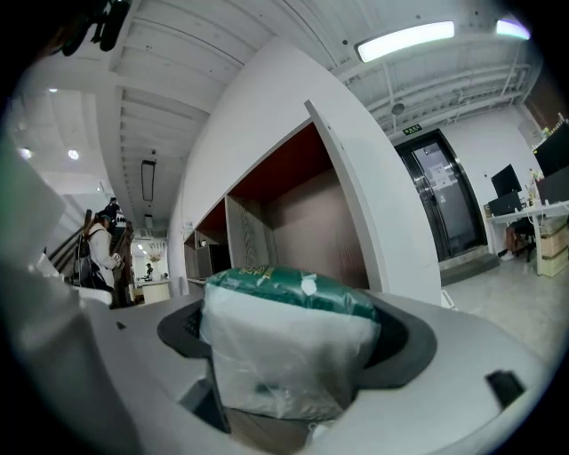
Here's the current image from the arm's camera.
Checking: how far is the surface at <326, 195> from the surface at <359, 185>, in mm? Around 71 millimetres, point to point.
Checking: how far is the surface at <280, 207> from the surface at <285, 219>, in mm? Around 40 millimetres, point to point.
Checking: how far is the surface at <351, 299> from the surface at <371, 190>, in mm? Around 219 millimetres, point to point.
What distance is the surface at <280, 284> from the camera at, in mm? I'd say 71 millimetres.
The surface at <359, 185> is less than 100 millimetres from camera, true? No.
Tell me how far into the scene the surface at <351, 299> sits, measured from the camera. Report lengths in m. About 0.068 metres from the camera.
